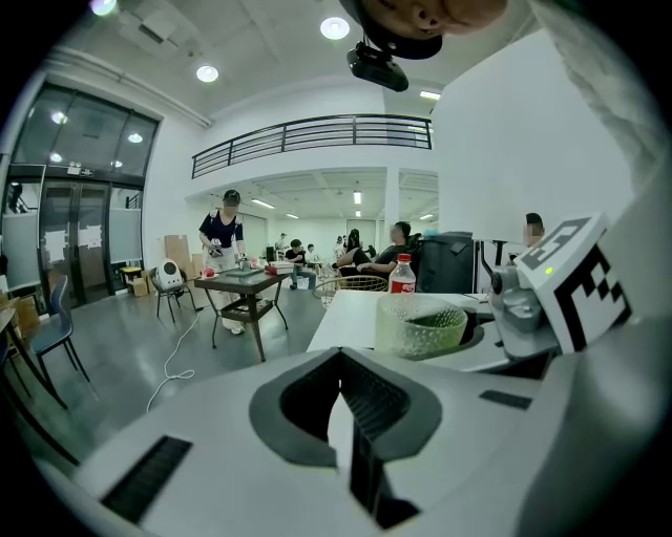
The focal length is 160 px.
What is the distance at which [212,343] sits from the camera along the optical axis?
3.947 feet

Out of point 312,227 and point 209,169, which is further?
point 312,227

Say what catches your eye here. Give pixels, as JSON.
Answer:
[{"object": "cup", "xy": [420, 326]}]

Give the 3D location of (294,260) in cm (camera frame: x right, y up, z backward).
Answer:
(-83.1, 15.1, -327.5)

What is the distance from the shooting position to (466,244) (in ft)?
3.542

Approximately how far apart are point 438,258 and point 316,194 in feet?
13.943

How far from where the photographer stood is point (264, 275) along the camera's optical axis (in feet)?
4.567

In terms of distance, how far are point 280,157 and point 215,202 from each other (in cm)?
346.7

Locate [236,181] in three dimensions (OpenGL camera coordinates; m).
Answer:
(-2.263, 2.008, -3.084)

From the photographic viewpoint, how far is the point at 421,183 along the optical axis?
124.63 inches

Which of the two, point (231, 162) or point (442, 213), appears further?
point (231, 162)

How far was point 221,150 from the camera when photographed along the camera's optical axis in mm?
3123

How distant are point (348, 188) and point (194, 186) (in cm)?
439.1

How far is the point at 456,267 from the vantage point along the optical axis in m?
1.122

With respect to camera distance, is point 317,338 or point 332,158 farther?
point 332,158

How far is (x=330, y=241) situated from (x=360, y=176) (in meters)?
3.314

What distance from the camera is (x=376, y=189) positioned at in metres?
4.067

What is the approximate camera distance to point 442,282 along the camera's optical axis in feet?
3.904
